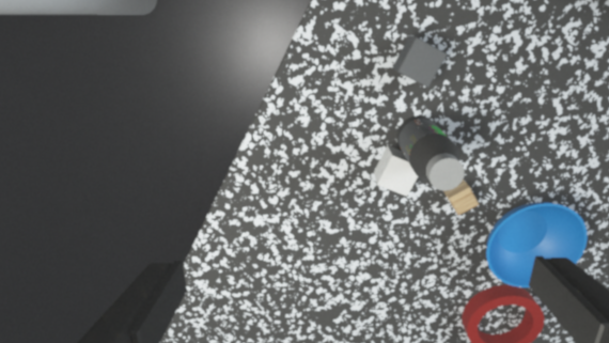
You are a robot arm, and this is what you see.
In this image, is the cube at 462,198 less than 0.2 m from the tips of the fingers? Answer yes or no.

no

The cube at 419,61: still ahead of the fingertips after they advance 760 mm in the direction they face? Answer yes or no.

no

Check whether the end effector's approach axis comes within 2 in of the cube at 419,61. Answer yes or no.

no

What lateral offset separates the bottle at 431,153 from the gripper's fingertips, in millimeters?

89 mm to the right

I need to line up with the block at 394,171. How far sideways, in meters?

0.071 m to the right

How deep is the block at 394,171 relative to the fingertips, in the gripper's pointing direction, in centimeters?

31.5 cm

